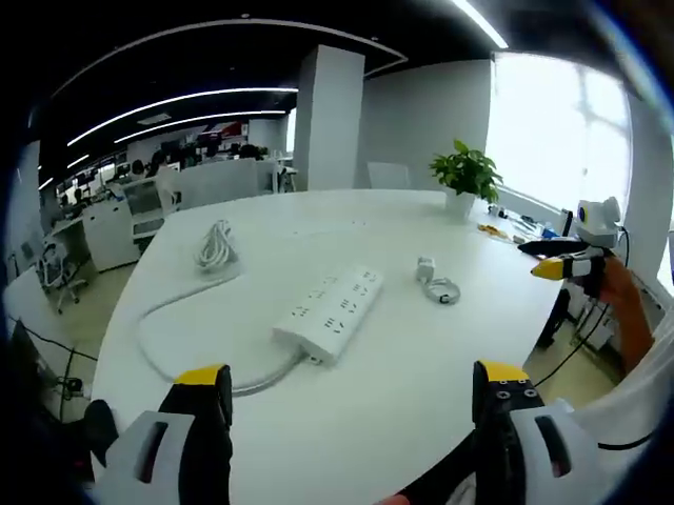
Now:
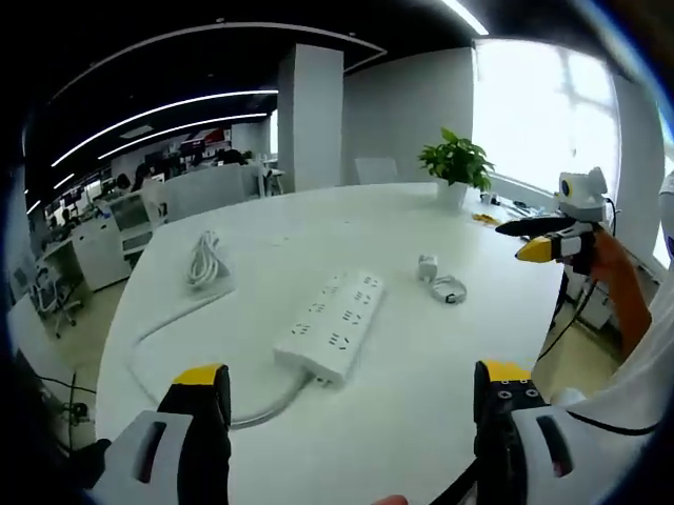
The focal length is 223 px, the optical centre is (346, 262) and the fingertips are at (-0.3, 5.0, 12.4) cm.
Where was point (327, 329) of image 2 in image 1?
[324, 314]
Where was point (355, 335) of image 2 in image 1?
[350, 321]
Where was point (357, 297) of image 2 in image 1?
[355, 288]
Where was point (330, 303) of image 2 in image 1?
[329, 291]
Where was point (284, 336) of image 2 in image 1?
[284, 317]
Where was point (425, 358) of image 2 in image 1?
[415, 349]
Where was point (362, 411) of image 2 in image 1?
[350, 390]
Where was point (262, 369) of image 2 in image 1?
[261, 345]
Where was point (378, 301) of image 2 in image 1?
[375, 294]
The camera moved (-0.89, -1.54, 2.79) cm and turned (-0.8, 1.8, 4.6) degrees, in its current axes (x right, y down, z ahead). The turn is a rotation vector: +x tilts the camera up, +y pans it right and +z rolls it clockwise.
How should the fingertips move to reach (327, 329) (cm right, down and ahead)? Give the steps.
In image 1: (324, 314)
Lens distortion: too large to triangulate
Estimated depth ≈ 26.3 cm
Right of the camera ≈ -2.3 cm
Down from the camera ≈ 8.2 cm
Offset = (right, down, depth) − fingertips = (-2.3, 8.2, 26.3) − (-0.3, 5.0, 12.4) = (-2.0, 3.2, 13.9) cm
Between the fingers? no
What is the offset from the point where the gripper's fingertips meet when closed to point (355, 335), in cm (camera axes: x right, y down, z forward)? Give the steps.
In image 1: (350, 321)
Lens distortion: small
Corrected for the turn = (350, 321) rotated by (0.8, -1.8, -4.6) degrees = (348, 317)
Disparity in y = 317 − 335 = -18 px
Pixels from centre = 317 − 262 = 55 px
Depth = (focal length × move down − pixels from centre × move ahead) ÷ disparity = (223 × (-1.54) − 55 × 2.79) ÷ (-18) = (-343.42 − 153.45) ÷ (-18) = -496.87 ÷ (-18) = 27.6 cm
Right of the camera ≈ 1.2 cm
Down from the camera ≈ 9.3 cm
Offset = (right, down, depth) − fingertips = (1.2, 9.3, 27.6) − (-0.3, 5.0, 12.4) = (1.5, 4.3, 15.2) cm
Between the fingers? no
